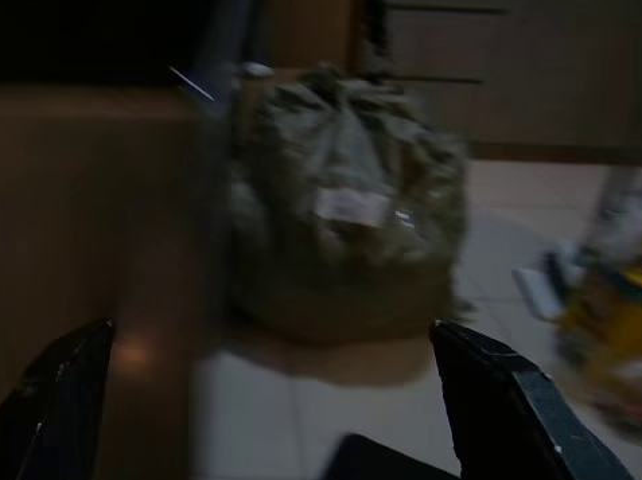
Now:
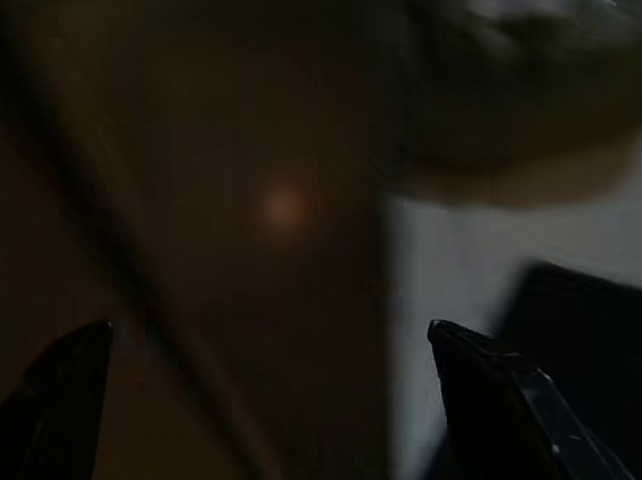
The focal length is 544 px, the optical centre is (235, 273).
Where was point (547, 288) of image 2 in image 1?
[360, 461]
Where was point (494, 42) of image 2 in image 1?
[329, 239]
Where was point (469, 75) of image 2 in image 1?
[307, 262]
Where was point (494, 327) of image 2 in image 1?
out of view
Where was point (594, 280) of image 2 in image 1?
[399, 457]
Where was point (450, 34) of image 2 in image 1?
[295, 225]
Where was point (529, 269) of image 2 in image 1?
[347, 442]
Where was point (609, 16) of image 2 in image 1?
[413, 238]
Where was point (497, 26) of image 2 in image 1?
[333, 228]
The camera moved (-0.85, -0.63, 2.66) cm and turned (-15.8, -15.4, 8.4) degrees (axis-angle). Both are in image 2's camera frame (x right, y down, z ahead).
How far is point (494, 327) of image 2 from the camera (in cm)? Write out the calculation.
In image 1: out of view, so can't triangulate
Depth by eye ≈ 89.9 cm
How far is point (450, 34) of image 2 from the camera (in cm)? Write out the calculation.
In image 1: (295, 225)
Lens distortion: small
Corrected for the turn = (295, 225) rotated by (15.8, 15.4, -8.4) degrees = (441, 35)
Disparity in x = 441 - 450 = -9 px, too small to triangulate
Depth by eye ≈ 89.9 cm
